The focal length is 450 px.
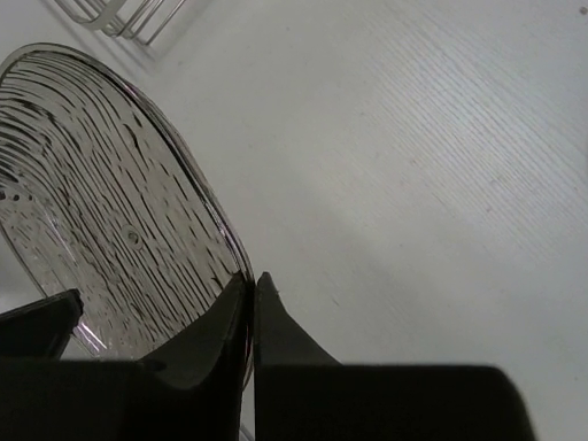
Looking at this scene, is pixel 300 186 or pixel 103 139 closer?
pixel 103 139

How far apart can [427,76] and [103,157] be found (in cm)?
33.8

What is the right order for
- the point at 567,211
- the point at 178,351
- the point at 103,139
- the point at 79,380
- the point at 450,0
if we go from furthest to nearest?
1. the point at 450,0
2. the point at 567,211
3. the point at 103,139
4. the point at 178,351
5. the point at 79,380

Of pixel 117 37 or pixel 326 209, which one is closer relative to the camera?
pixel 326 209

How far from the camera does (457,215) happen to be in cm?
40.5

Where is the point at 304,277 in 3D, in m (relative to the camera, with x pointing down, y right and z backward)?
(0.055, 0.010, -0.438)

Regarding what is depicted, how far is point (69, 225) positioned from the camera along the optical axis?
18.6cm

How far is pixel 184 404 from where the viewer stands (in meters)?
0.044

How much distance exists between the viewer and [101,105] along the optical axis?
147mm

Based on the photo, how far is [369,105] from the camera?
1.410ft

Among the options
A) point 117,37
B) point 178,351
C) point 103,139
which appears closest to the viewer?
point 178,351

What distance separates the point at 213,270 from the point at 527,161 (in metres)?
0.329

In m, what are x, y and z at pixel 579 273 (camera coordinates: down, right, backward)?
(0.044, 0.235, -0.378)

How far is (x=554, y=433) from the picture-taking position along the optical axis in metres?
0.377

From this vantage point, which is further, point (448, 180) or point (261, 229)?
point (261, 229)

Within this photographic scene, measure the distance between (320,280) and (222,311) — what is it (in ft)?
1.092

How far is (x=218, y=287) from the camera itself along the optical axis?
170mm

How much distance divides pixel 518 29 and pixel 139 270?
0.384 meters

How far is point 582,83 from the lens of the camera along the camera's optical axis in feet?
1.261

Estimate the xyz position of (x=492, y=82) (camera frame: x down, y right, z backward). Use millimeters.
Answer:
(-121, 173, -403)

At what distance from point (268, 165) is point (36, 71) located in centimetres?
30.9

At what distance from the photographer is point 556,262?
0.383 meters

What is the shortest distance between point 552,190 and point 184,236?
34.2 cm
